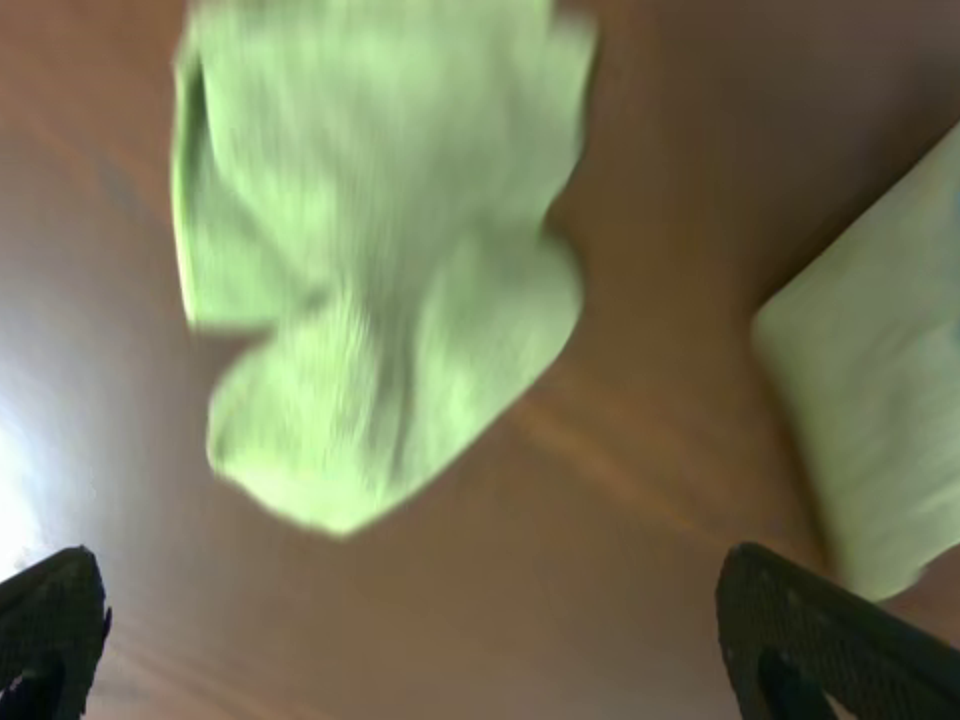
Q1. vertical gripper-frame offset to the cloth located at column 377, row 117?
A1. Around 2.0 inches up, I think.

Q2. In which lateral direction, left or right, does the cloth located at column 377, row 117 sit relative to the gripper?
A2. Looks like left.

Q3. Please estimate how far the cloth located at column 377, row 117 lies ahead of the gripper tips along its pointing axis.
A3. The cloth located at column 377, row 117: 8.6 inches.

